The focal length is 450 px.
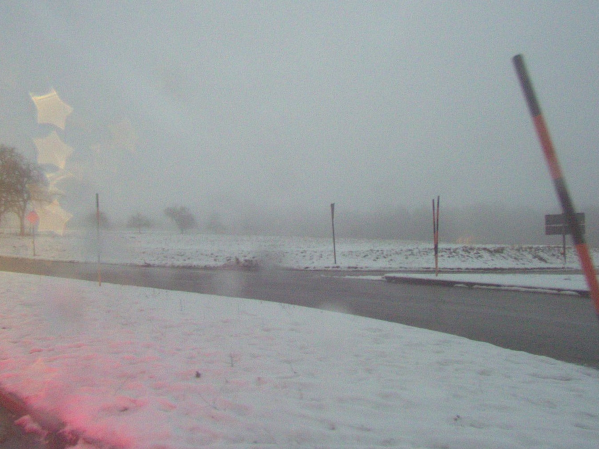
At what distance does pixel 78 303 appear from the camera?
762 centimetres

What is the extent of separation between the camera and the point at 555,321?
25.5ft

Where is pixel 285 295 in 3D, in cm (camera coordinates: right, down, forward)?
(-34, 161, 1034)

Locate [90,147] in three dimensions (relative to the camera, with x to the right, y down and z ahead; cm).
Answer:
(-109, -39, 223)

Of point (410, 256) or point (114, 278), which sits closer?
point (114, 278)

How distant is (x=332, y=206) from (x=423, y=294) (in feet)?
37.3

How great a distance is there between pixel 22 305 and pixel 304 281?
25.2ft

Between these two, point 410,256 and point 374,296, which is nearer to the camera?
point 374,296

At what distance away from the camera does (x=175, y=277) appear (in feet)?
47.9

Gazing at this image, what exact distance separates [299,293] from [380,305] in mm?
2273

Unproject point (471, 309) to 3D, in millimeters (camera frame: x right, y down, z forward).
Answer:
(3184, 1543, 8644)

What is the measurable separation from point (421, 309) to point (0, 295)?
854 centimetres

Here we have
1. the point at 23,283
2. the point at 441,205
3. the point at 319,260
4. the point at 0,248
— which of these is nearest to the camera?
the point at 23,283

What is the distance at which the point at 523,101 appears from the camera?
2337 mm

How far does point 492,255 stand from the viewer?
90.7ft

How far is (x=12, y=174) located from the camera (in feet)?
130

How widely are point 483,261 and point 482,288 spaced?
14590mm

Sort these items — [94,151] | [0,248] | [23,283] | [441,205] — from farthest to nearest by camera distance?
[0,248], [441,205], [23,283], [94,151]

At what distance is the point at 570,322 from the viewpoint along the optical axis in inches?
295

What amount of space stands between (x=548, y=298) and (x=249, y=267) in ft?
38.4

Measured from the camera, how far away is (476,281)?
40.2 feet

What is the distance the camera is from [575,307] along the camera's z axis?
9.06m
